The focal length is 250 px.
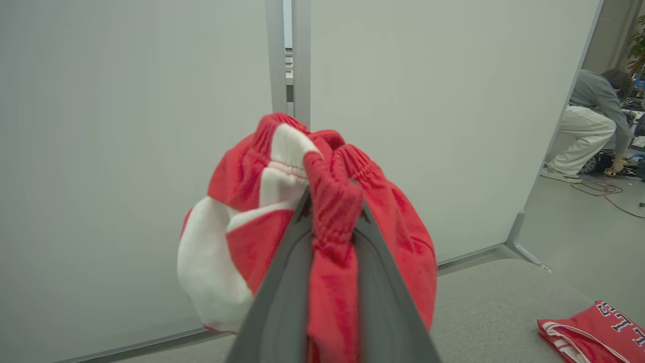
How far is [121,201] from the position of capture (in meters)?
0.508

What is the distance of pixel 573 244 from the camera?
1220 millimetres

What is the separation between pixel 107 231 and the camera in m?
0.523

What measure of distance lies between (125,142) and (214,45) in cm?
25.6

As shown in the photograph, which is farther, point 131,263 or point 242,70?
point 131,263

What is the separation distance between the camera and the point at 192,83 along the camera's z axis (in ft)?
1.530

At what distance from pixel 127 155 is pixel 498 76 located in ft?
3.113

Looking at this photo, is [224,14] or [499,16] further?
[499,16]

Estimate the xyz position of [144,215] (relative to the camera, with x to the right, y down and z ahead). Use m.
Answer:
(-0.395, 0.092, 0.535)

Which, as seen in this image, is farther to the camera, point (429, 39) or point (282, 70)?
point (429, 39)

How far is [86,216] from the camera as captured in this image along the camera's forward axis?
497 mm

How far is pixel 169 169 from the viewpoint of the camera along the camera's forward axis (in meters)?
0.513

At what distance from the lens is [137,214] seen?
53.0 cm

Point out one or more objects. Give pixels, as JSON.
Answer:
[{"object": "red shorts", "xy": [237, 177]}]

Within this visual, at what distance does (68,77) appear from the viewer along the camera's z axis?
39.9 cm

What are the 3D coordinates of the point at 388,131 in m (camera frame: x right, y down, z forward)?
(0.172, -0.109, 0.641)

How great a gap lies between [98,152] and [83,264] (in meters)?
0.285

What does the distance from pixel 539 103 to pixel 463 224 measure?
1.594 feet
